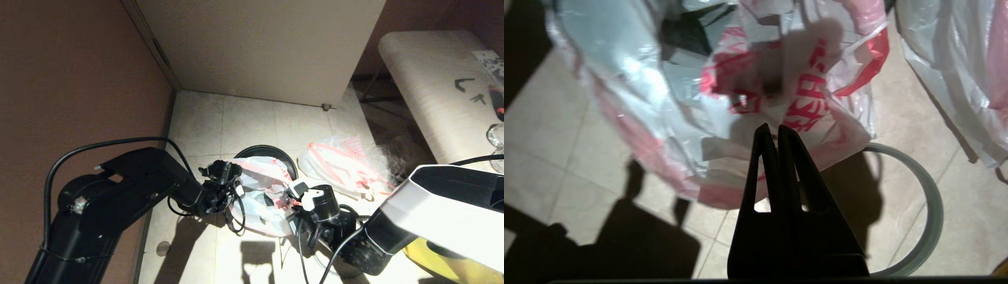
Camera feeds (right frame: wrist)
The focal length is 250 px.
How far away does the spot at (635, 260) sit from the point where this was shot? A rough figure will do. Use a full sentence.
The camera's distance to the spot at (635, 260) comes out to 463 millimetres.
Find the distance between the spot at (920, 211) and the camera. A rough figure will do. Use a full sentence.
The spot at (920, 211) is at a depth of 432 millimetres.
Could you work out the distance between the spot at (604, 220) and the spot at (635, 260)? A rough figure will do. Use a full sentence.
Taking depth into account, the spot at (604, 220) and the spot at (635, 260) are 92 millimetres apart.
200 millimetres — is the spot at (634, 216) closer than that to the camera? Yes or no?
no
